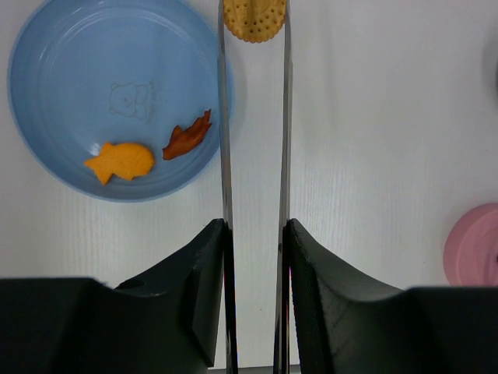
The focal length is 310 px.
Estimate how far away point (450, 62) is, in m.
0.332
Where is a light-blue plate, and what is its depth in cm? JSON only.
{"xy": [70, 78], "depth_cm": 28.7}
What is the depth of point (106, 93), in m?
0.293
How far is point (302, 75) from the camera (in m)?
0.316
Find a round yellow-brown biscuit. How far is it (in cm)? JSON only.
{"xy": [254, 19], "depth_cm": 16.1}
